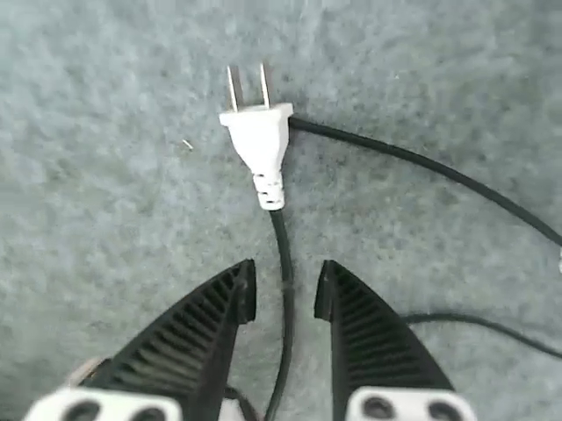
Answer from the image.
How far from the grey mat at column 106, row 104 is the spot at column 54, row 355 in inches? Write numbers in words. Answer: five inches
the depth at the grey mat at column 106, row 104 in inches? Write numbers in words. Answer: six inches
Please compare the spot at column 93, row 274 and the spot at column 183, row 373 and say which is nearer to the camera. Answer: the spot at column 183, row 373
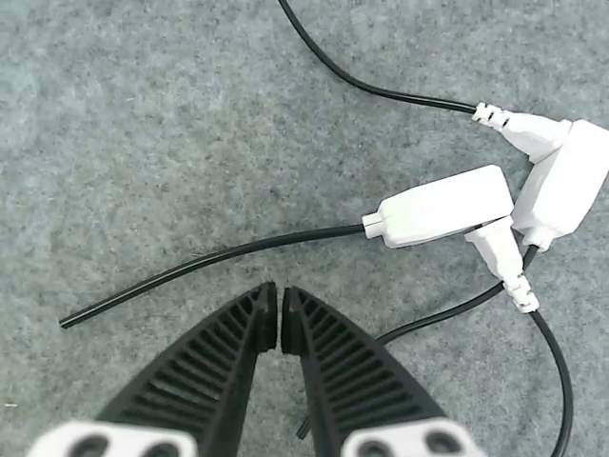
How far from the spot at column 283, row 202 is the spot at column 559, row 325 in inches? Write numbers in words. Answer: five inches
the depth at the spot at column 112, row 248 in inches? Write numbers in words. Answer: seven inches
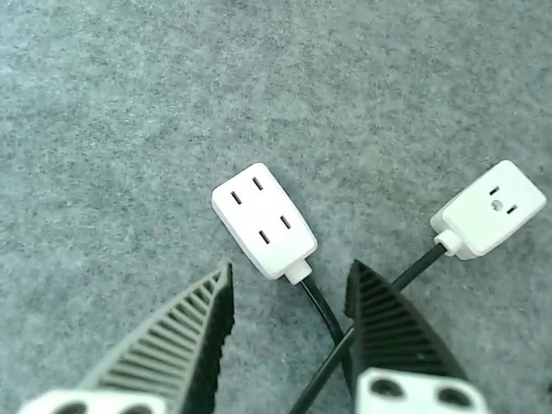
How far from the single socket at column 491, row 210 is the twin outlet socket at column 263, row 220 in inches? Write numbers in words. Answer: four inches
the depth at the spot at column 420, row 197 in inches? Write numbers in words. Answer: seven inches
